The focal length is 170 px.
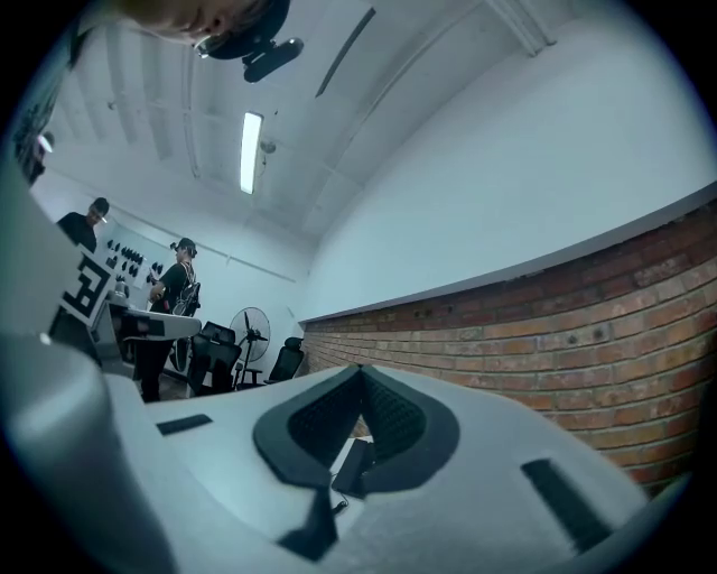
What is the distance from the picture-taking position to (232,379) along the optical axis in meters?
1.437

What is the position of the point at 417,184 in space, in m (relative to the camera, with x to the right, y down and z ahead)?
(0.373, -0.651, 0.984)

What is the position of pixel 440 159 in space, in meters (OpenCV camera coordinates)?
(0.495, -0.762, 0.845)

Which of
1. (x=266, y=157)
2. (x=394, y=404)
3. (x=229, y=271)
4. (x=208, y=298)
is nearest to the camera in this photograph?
(x=394, y=404)

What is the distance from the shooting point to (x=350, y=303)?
4.104ft

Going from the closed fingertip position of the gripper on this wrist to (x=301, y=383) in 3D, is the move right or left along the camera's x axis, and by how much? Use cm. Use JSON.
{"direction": "left", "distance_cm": 2.6}

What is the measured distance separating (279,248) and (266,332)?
1534 mm

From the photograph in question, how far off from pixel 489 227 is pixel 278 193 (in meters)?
2.934

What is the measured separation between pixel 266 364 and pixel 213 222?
2.587 meters

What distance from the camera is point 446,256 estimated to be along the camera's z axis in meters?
0.647

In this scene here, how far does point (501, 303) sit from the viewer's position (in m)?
0.515

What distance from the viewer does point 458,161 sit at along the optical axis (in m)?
0.711

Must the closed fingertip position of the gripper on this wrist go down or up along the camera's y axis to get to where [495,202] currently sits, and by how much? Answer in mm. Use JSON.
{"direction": "up", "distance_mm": 359}

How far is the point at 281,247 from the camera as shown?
2.924m

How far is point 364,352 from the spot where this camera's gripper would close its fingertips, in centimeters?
109.9

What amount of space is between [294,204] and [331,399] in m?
3.135

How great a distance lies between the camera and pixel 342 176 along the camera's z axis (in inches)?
75.03

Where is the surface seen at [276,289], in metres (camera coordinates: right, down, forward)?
(-1.427, 0.101, 2.701)

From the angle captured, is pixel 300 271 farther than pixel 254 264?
Yes

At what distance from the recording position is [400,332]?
0.911 m

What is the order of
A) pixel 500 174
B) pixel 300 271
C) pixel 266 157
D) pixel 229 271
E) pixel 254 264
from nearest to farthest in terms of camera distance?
pixel 500 174, pixel 266 157, pixel 229 271, pixel 254 264, pixel 300 271

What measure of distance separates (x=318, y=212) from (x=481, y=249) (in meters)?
2.574

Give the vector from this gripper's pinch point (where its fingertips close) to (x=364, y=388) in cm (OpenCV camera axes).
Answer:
(1.0, 1.5, -0.6)

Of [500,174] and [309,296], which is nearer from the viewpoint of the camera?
[500,174]

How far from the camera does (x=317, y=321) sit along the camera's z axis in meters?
2.200

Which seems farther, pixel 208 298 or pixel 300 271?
pixel 300 271

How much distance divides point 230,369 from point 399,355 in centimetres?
169.5
